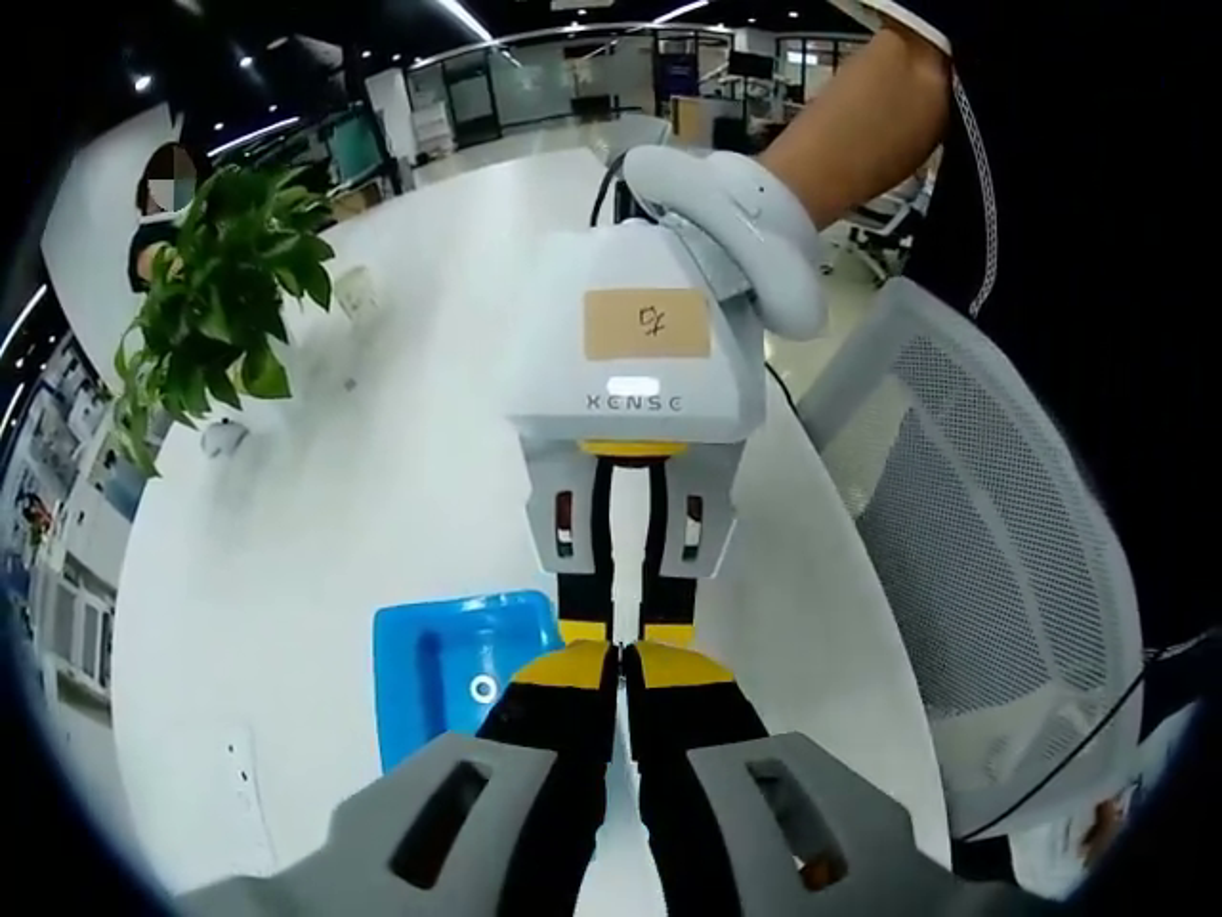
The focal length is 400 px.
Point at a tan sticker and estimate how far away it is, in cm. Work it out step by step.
Pixel: (631, 323)
Edge pixels: (585, 324), (707, 324)
Size in pixels = 707 - 585 = 122 px
Physical size ≈ 2.5 cm
Distance from the camera = focal length · physical size / size in pixels = 400 · 2.5 / 122 = 8.2 cm
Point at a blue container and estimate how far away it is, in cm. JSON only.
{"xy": [447, 658], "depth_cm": 24.2}
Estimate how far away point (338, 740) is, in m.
0.20
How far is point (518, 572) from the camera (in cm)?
28.3
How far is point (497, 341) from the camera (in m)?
0.44
